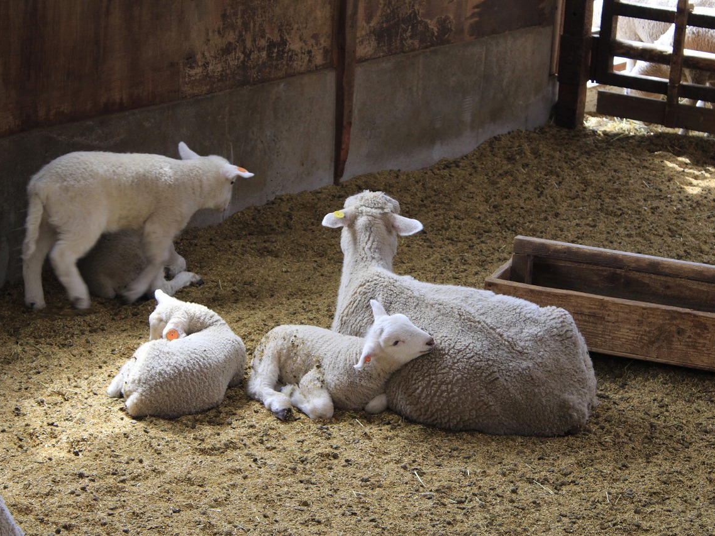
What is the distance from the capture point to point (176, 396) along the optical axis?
4.16 metres

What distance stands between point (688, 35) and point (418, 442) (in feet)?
24.3

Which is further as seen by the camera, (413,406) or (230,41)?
(230,41)

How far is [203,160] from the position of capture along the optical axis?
5.81 metres

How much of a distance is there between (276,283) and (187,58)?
70.2 inches

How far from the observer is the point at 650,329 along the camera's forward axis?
15.5 ft

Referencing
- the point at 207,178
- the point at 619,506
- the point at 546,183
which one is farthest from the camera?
the point at 546,183

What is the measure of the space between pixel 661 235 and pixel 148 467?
4.89 metres

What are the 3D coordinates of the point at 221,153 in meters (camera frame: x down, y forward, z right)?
(-0.88, 6.76, -1.04)

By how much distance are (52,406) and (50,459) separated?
51 cm

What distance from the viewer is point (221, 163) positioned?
19.2ft

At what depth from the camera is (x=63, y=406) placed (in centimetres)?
429

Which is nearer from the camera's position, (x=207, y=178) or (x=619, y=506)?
(x=619, y=506)

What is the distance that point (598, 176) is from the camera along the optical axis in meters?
8.45

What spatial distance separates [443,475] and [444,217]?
379 centimetres

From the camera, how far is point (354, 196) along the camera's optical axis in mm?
4911

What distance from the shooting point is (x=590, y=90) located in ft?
34.3

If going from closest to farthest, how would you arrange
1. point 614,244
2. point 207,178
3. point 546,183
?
point 207,178 < point 614,244 < point 546,183

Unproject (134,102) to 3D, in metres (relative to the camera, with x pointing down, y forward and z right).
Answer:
(-1.14, 6.09, -1.53)

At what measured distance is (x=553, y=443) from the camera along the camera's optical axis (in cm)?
405

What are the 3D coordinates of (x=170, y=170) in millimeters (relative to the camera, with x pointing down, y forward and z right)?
(-614, 5562, -1177)

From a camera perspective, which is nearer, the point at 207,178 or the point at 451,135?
the point at 207,178

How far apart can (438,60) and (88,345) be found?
479cm
